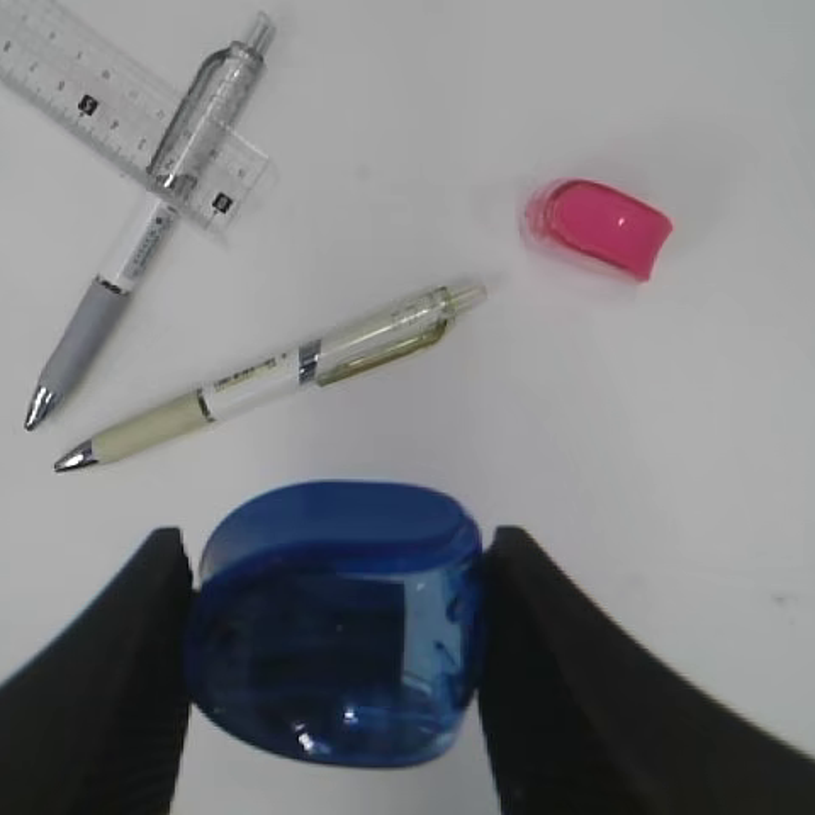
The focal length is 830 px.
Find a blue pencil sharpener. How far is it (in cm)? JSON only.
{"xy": [333, 640], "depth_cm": 10.9}
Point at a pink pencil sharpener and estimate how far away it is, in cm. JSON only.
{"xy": [576, 216], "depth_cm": 22.8}
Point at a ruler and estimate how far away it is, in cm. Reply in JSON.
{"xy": [33, 43], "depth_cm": 26.7}
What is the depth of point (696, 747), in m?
0.07
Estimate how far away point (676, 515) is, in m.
0.27
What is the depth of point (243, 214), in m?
0.27
